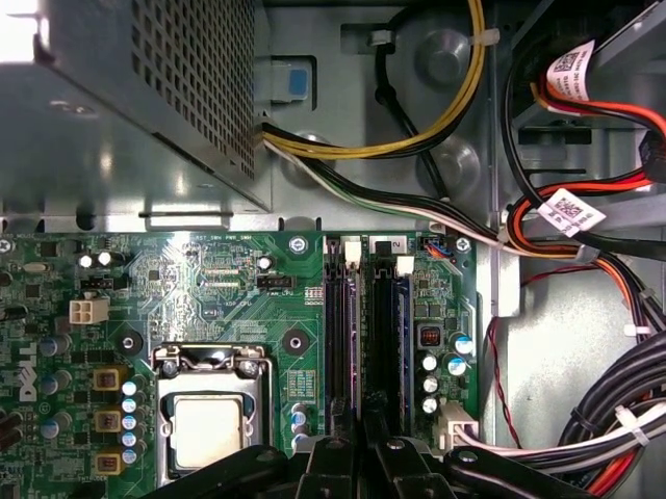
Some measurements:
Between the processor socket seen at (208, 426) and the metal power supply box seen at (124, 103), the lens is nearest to the metal power supply box.
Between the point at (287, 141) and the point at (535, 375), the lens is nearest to the point at (287, 141).
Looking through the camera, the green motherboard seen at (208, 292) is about 18cm away.
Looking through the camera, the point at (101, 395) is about 18cm away.
